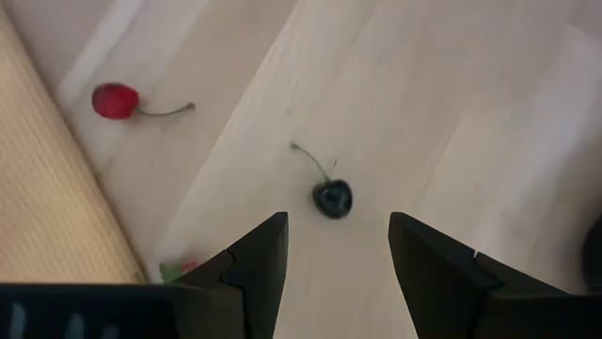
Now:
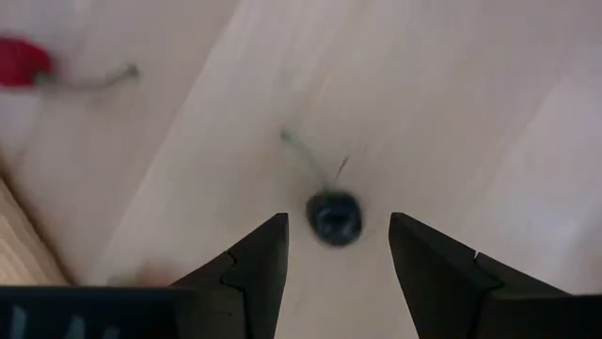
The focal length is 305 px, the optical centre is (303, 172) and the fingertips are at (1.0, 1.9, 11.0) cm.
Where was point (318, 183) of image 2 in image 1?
[319, 174]
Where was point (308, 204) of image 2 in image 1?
[312, 190]
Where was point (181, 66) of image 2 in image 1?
[222, 102]
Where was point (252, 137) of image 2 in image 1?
[271, 148]
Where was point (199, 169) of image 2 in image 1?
[234, 172]
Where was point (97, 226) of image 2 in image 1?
[159, 217]
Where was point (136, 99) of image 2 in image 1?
[192, 124]
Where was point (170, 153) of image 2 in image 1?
[214, 161]
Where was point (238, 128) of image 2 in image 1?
[261, 143]
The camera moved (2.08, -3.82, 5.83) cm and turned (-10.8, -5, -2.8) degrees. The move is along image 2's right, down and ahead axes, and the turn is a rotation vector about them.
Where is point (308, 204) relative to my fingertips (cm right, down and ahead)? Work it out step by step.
Match in image 1: (312, 190)
Lens distortion: small
Without the rotation = (312, 190) rotated by (10.8, 5, 2.8) degrees = (340, 133)
Disparity in y = 133 - 204 = -71 px
Pixels from centre = 133 - 172 = -39 px
Depth = (focal length * move down - pixels from centre * move ahead) / disparity = (305 * (-3.82) - (-39) * 5.83) / (-71) = (-1165.1 - (-227.37)) / (-71) = -937.73 / (-71) = 13.2 cm
Right of the camera = (x - centre x) * depth / focal length = (308 - 303) * 13.2 / 305 = 0.2 cm
Down from the camera = (y - centre y) * depth / focal length = (204 - 172) * 13.2 / 305 = 1.4 cm
Offset = (right, down, depth) - fingertips = (0.2, 1.4, 13.2) - (1.0, 1.9, 11.0) = (-0.8, -0.5, 2.2) cm
Between the fingers? no
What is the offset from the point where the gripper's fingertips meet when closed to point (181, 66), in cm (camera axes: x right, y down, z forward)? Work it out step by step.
Match in image 1: (222, 102)
Lens distortion: small
Without the rotation = (222, 102) rotated by (10.8, 5, 2.8) degrees = (251, 36)
Disparity in x = 251 - 181 = 70 px
Pixels from centre = 251 - 303 = -52 px
Depth = (focal length * move right - pixels from centre * move ahead) / disparity = (305 * 2.08 - (-52) * 5.83) / 70 = (634.4 - (-303.16)) / 70 = 937.56 / 70 = 13.4 cm
Right of the camera = (x - centre x) * depth / focal length = (181 - 303) * 13.4 / 305 = -5.4 cm
Down from the camera = (y - centre y) * depth / focal length = (66 - 172) * 13.4 / 305 = -4.7 cm
Offset = (right, down, depth) - fingertips = (-5.4, -4.7, 13.4) - (1.0, 1.9, 11.0) = (-6.4, -6.6, 2.4) cm
Between the fingers? no
